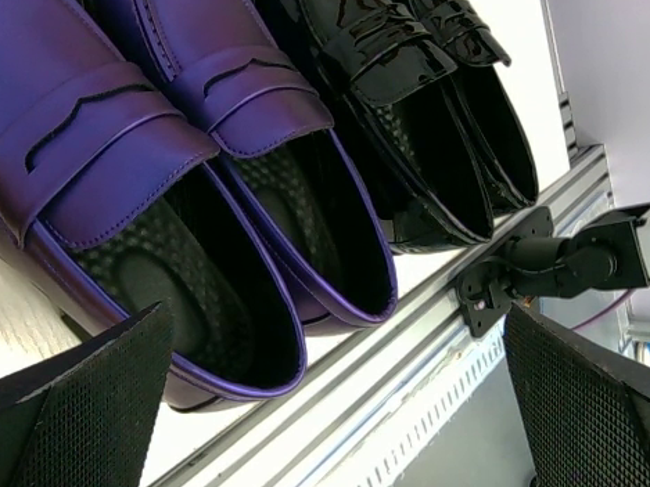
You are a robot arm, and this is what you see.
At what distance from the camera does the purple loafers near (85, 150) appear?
about 22 cm
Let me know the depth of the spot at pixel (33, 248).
about 22 cm
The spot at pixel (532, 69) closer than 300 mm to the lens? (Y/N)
N
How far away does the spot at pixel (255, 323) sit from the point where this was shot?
about 30 cm
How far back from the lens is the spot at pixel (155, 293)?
about 28 cm
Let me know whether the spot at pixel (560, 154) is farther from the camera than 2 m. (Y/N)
N
